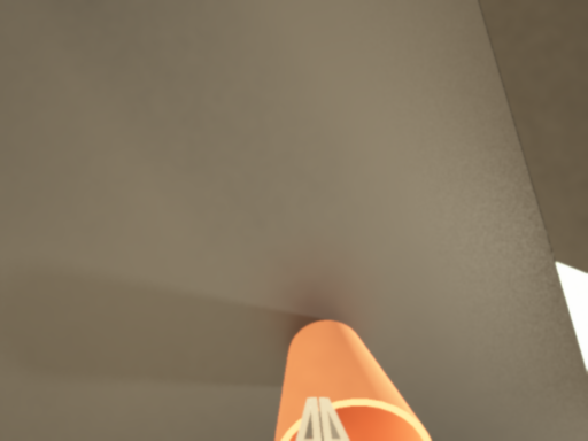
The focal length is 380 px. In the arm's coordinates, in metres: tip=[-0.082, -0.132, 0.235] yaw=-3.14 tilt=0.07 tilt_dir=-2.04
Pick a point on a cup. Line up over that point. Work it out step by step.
Cup: pixel (346, 383)
Spot straight below the gripper: (295, 270)
Gap right in the image ≈ 0.019 m
Gap up in the image ≈ -0.026 m
Image right, in the arm's axes = (cos(yaw), sin(yaw)) = (cos(-3.14), sin(-3.14)) = (-1.000, -0.002)
Image up, in the arm's axes = (-sin(yaw), cos(yaw)) = (0.002, -1.000)
Move = gap right × image right + gap up × image up = 0.019 × (-1.000, -0.002) + (-0.026) × (0.002, -1.000) = (-0.019, 0.026) m
Goal = tip + move = (-0.082, -0.132) + (-0.019, 0.026) = (-0.101, -0.106) m
Length of the move = √((-0.019)² + 0.026²) = 0.032 m
Lined up before moving (within 0.02 m)? 0.032 ≥ 0.02, so no
